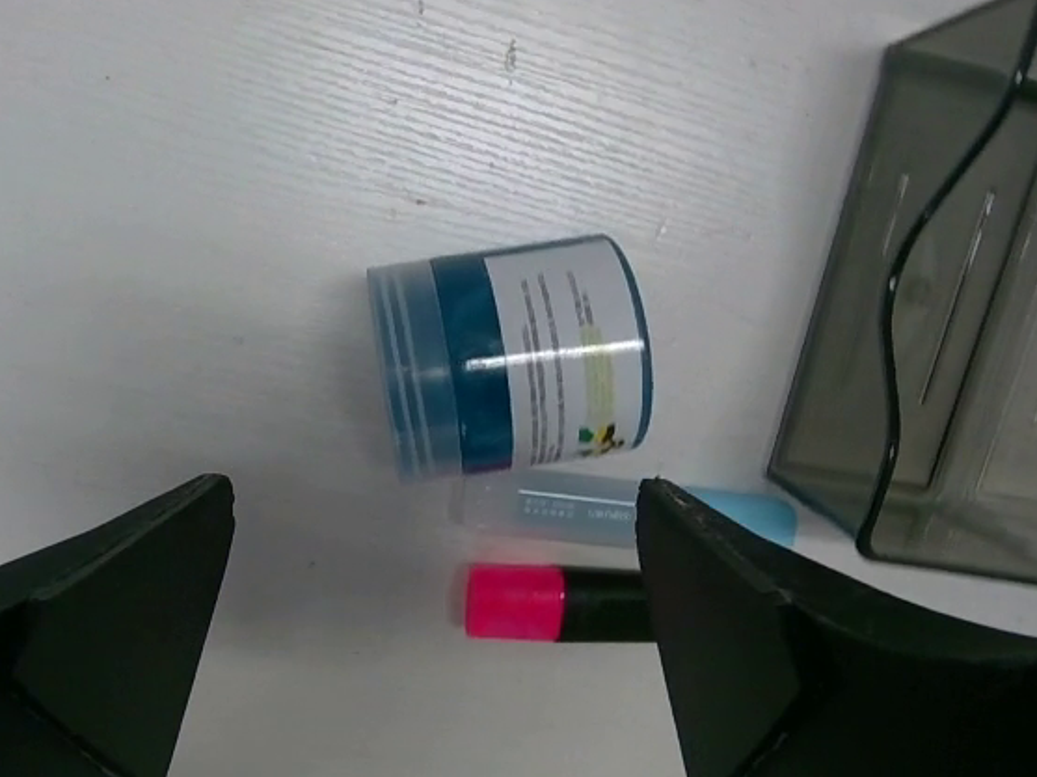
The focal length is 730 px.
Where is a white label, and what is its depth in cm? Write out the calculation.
Location: (565, 300)
Edge pixels: (557, 248), (584, 455)
Size in pixels = √((584 − 557)² + (455 − 248)²) = 209 px
Actual size ≈ 5.7 cm
Depth = focal length × actual size ÷ size in pixels = 730 × 5.7 ÷ 209 = 19.9 cm
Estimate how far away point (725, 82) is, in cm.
23.6
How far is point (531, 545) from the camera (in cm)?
26.7
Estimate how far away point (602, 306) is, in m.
0.184
